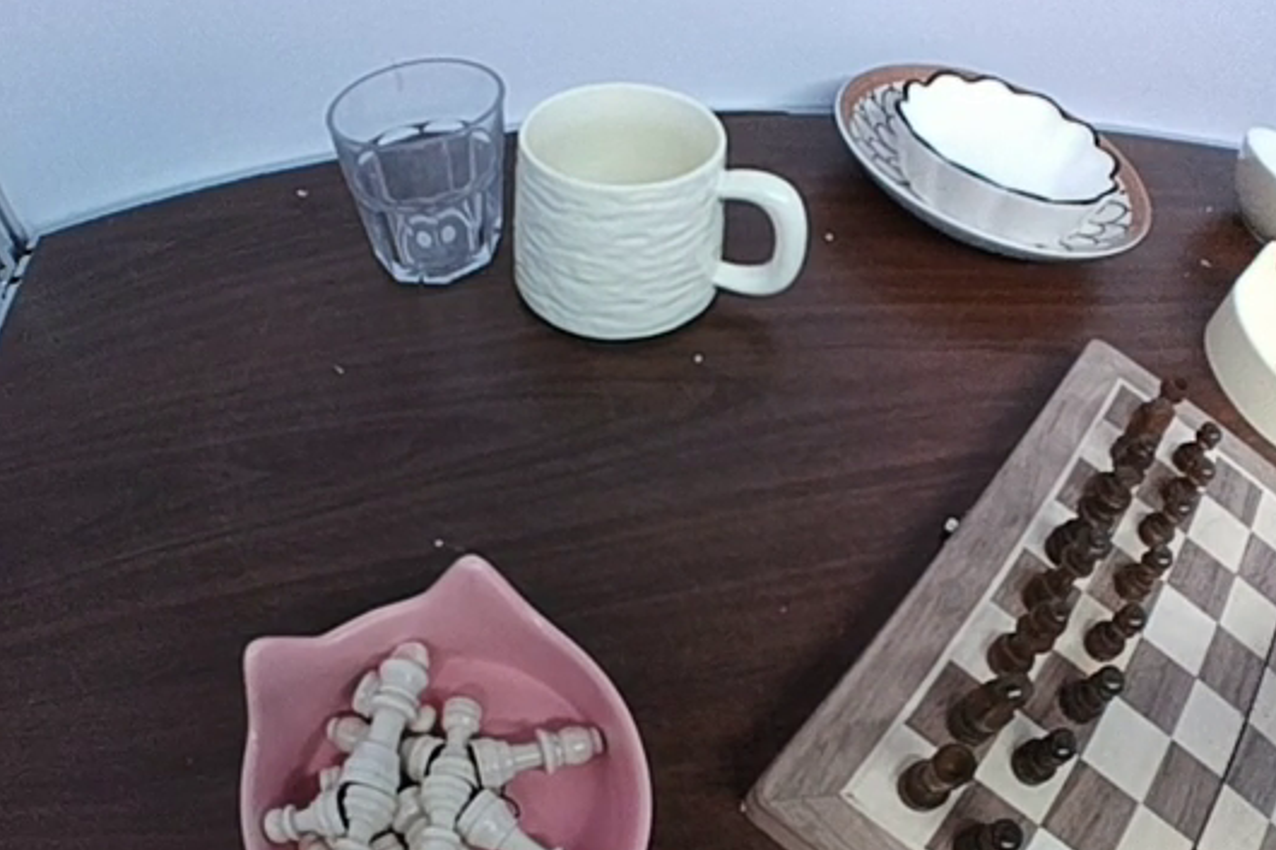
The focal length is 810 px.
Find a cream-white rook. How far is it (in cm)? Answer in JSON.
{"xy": [576, 745], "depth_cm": 25.1}
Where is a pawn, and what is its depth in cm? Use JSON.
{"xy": [983, 843], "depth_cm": 22.2}
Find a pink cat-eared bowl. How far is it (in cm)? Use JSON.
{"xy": [497, 651], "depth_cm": 26.5}
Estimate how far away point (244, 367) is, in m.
0.346
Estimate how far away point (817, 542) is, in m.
0.322
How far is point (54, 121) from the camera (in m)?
0.358
